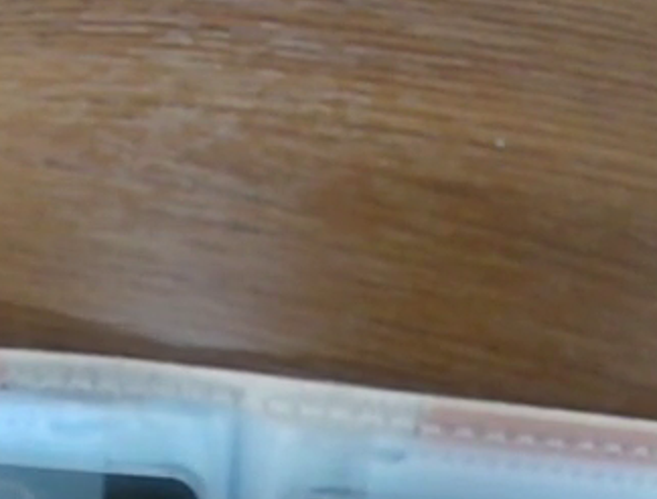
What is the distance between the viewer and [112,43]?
83 millimetres

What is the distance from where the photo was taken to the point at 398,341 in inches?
3.23

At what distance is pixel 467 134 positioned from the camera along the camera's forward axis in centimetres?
8.0

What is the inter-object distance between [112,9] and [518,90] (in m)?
0.041

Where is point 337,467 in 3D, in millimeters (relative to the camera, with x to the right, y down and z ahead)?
(1, 19, 75)

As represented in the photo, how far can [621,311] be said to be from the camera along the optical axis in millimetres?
80

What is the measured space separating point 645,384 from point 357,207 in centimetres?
3.4

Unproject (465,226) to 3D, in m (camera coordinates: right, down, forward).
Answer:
(0.013, -0.002, 0.081)

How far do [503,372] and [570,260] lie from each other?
0.013m

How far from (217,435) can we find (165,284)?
17 millimetres

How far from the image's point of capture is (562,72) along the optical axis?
0.079 m

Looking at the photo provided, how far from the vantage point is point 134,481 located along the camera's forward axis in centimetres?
7.5

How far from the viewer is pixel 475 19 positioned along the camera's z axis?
79 millimetres

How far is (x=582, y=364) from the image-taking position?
0.264 ft

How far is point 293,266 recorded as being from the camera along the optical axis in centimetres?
8.3

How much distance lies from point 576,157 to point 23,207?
56 millimetres

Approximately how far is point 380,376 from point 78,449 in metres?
0.030

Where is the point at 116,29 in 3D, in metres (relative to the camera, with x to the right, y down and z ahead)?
(-0.021, -0.023, 0.082)
